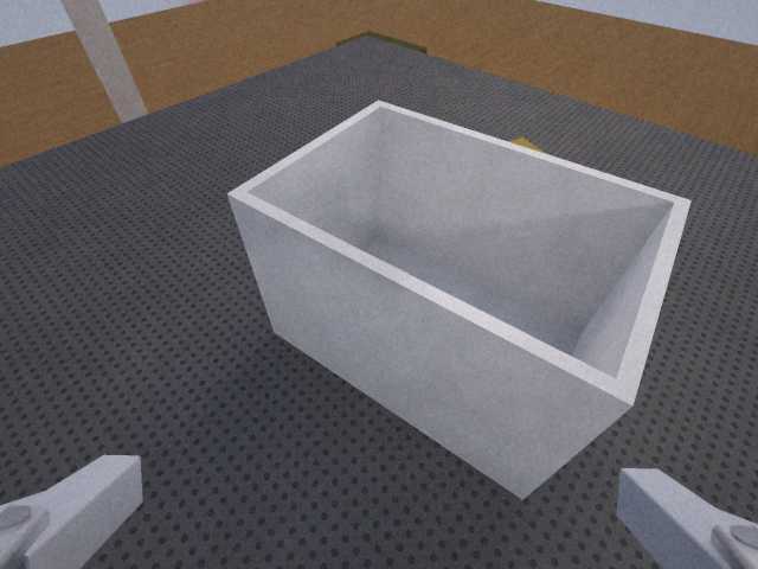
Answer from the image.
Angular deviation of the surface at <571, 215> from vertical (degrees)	0
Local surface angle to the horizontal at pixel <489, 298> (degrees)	1
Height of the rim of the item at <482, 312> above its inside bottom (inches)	5.6
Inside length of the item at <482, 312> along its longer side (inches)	8.6
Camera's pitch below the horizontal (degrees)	49
